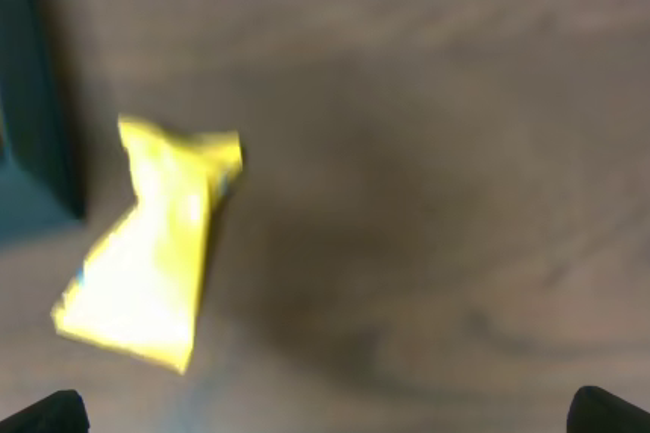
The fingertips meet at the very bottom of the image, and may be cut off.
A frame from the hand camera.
[INFO] lateral correction for the yellow plastic sweet packet @ (128,305): Left
[INFO] end effector advance needed to reach the yellow plastic sweet packet @ (128,305): 13.8 centimetres
